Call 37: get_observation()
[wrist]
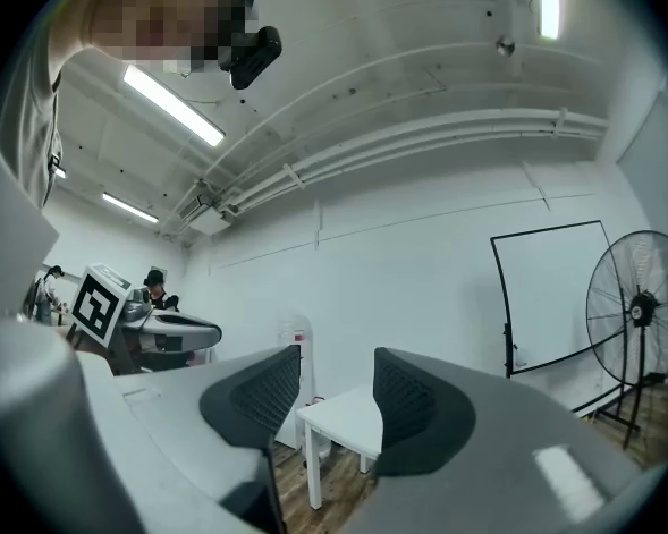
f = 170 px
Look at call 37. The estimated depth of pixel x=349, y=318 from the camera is 1.52 m.
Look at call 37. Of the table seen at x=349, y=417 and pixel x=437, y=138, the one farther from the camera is pixel x=437, y=138.
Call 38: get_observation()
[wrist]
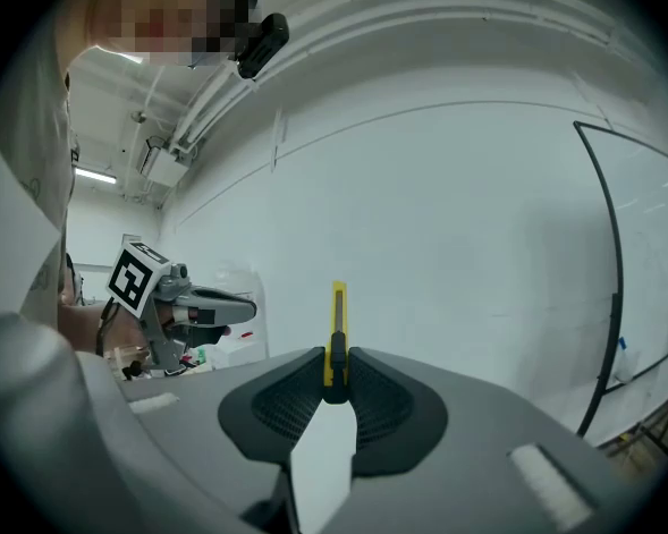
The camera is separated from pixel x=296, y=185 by 1.01 m.
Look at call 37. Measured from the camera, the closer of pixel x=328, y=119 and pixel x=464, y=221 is pixel x=464, y=221.
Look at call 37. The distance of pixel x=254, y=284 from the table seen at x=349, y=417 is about 2.07 m.
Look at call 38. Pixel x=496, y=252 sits 0.51 m from the camera.
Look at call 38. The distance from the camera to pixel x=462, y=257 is 0.58 m.
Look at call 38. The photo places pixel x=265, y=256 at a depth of 1.10 m.
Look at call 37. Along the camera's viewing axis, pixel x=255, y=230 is 2.66 m out.
